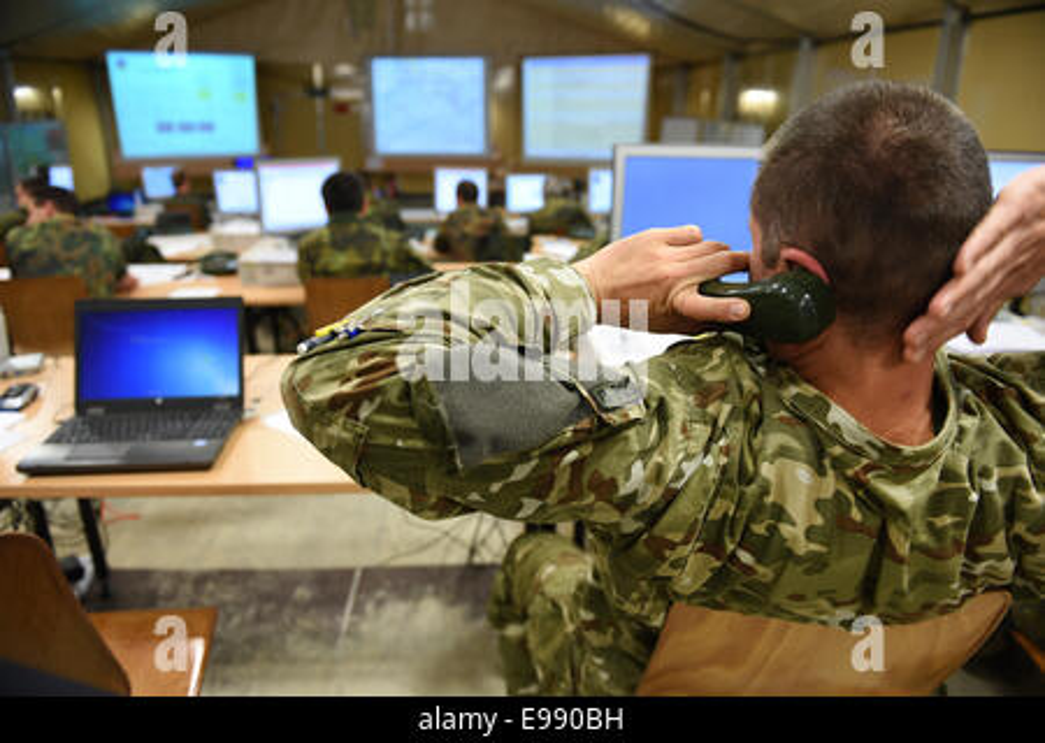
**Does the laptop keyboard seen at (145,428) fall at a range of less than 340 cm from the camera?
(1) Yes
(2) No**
(1)

